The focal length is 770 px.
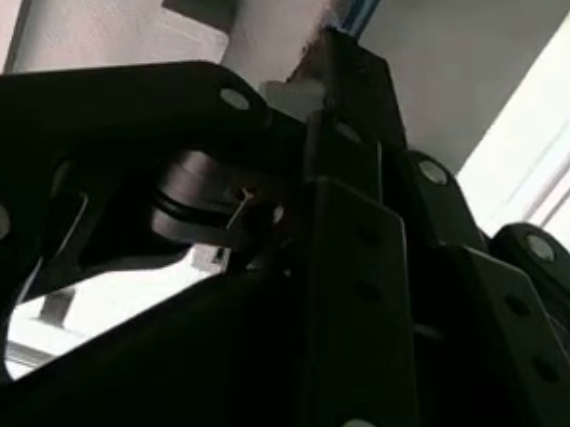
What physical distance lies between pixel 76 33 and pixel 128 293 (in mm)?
95

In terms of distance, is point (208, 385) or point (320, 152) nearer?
point (208, 385)

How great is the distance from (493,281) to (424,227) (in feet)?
0.053

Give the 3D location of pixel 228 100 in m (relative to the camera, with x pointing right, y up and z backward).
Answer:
(-0.009, 0.018, -0.118)

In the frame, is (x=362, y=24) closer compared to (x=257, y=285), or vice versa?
(x=257, y=285)

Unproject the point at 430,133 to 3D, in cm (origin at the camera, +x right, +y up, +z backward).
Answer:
(3.8, 2.1, -20.1)

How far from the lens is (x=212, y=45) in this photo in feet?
0.572

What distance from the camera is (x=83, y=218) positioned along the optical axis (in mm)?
103

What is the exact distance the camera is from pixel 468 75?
0.190 meters

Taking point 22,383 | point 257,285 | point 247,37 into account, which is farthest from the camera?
point 247,37

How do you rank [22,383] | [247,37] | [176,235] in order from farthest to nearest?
[247,37] > [176,235] > [22,383]

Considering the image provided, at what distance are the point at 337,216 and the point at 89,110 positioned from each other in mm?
35

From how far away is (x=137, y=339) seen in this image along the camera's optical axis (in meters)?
0.077

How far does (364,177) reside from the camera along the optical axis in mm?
114

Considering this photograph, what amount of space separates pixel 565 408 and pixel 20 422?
56 mm

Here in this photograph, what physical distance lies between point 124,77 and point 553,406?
2.78 inches

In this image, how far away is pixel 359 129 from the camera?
0.128 m

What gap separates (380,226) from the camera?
10.1cm

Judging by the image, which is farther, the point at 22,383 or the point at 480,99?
the point at 480,99

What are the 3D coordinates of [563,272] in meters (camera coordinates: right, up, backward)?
(0.044, -0.009, -0.122)

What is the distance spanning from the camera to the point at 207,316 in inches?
3.28

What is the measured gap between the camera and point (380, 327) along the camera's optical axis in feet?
0.274

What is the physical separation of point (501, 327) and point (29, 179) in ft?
0.187
